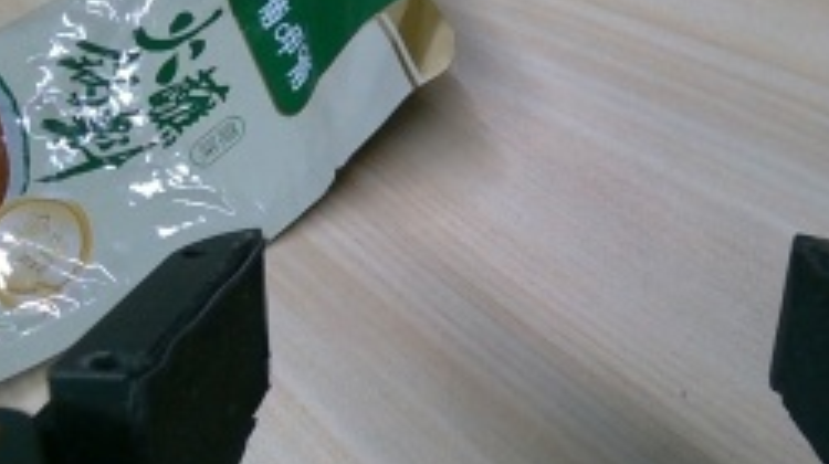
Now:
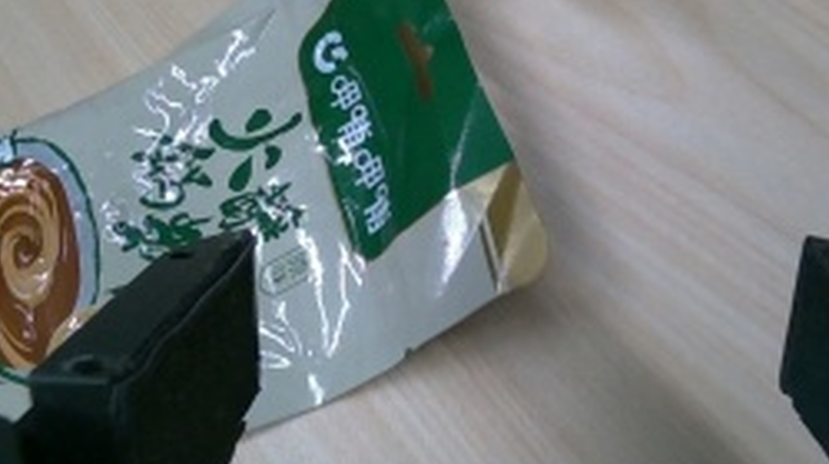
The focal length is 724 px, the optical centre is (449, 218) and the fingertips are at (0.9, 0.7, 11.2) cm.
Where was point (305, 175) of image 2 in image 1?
[229, 57]
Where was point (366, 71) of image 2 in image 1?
out of view
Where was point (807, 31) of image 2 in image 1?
out of view
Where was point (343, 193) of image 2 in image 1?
[266, 65]
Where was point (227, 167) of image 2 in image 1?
[153, 66]
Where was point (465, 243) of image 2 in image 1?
[380, 61]
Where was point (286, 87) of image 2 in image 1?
out of view
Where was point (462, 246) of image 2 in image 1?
[377, 65]
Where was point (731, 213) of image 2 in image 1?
[628, 24]
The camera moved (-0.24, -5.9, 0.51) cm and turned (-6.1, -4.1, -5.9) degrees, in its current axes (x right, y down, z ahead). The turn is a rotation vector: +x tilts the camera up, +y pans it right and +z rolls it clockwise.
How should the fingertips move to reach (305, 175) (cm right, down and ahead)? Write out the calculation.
In image 1: (229, 57)
Lens distortion: small
With the camera's turn undone = (229, 57) rotated by (6.1, 4.1, 5.9) degrees = (300, -42)
Disparity in y = -42 - 175 = -217 px
Pixels from centre = -42 - 218 = -260 px
Depth = (focal length * move down - pixels from centre * move ahead) / disparity = (724 * (-5.9) - (-260) * 0.51) / (-217) = (-4271.6 - (-132.6)) / (-217) = -4139 / (-217) = 19.1 cm
Right of the camera = (x - centre x) * depth / focal length = (305 - 449) * 19.1 / 724 = -3.8 cm
Down from the camera = (y - centre y) * depth / focal length = (175 - 218) * 19.1 / 724 = -1.1 cm
From the fingertips = (right, down, depth) - fingertips = (-3.8, -1.1, 19.1) - (0.9, 0.7, 11.2) = (-4.7, -1.8, 7.9) cm
Between the fingers? no
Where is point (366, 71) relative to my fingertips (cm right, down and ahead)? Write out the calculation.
In image 1: out of view, so can't triangulate
Estimated depth ~ 18.6 cm
Right of the camera = (x - centre x) * depth / focal length = (366 - 449) * 18.6 / 724 = -2.1 cm
Down from the camera = (y - centre y) * depth / focal length = (71 - 218) * 18.6 / 724 = -3.8 cm
From the fingertips = (right, down, depth) - fingertips = (-2.1, -3.8, 18.6) - (0.9, 0.7, 11.2) = (-3.0, -4.5, 7.4) cm
Between the fingers? no
